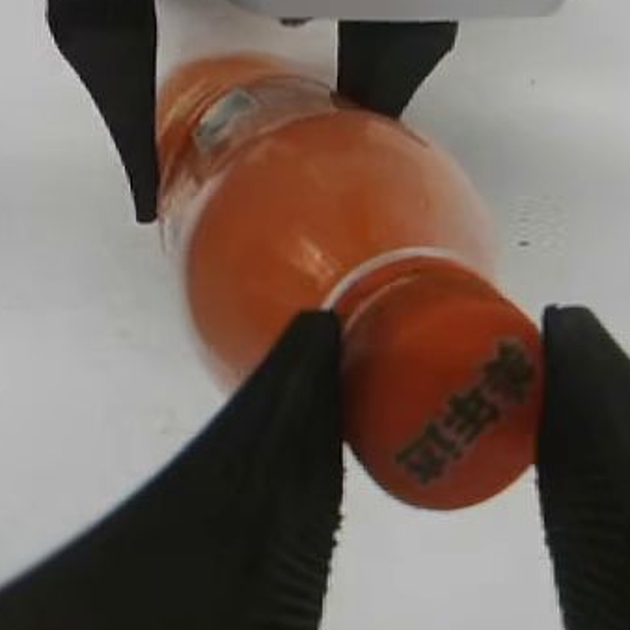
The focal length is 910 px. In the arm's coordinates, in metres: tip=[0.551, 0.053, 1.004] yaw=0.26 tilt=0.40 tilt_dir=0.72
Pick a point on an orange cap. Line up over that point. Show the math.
Orange cap: pixel (451, 403)
Going straight down, the gripper lands at: (444, 382)
Gap right in the image ≈ -0.001 m
Gap up in the image ≈ 0.000 m
Image right, in the arm's axes = (cos(yaw), sin(yaw)) = (cos(0.26), sin(0.26)) = (0.966, 0.257)
Image up, in the arm's axes = (-sin(yaw), cos(yaw)) = (-0.257, 0.966)
Move = gap right * image right + gap up * image up = -0.001 * (0.966, 0.257) + 0.000 * (-0.257, 0.966) = (-0.001, 0.000) m
Goal = tip + move = (0.551, 0.053) + (-0.001, 0.000) = (0.550, 0.053) m
Length of the move = sqrt((-0.001)^2 + 0.000^2) = 0.001 m
Lined up already (within 0.02 m)? 0.001 < 0.02, so yes
